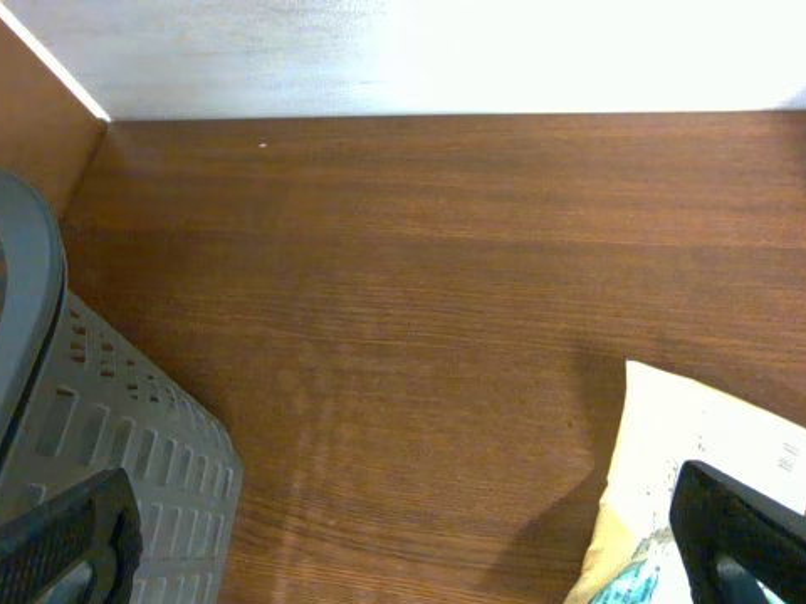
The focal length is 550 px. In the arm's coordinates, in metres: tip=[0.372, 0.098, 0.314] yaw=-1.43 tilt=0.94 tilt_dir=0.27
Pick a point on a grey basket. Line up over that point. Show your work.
Grey basket: pixel (20, 386)
Going straight down, the gripper lands at: (484, 561)
Gap right in the image: about -0.135 m
Gap up in the image: about 0.040 m
Image right, in the arm's axes = (cos(yaw), sin(yaw)) = (cos(-1.43), sin(-1.43)) = (0.140, -0.990)
Image up, in the arm's axes = (-sin(yaw), cos(yaw)) = (0.990, 0.140)
Move = gap right * image right + gap up * image up = -0.135 * (0.140, -0.990) + 0.040 * (0.990, 0.140) = (0.021, 0.139) m
Target = tip + move = (0.372, 0.098) + (0.021, 0.139) = (0.393, 0.237) m
Distance to move = sqrt(0.021^2 + 0.139^2) = 0.141 m
Already lined up (within 0.02 m)? 0.141 >= 0.02, so no
